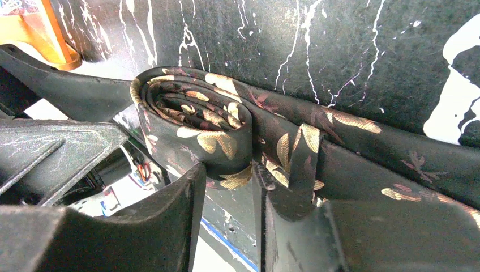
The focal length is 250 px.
Query: Lateral offset, tool tip to the fabric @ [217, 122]?
Result: About 0.6 centimetres to the left, I think.
Query: After a 1 centimetre push forward along its pointing axis, is the end effector still shy of the fabric? Reply YES or NO.
Result: YES
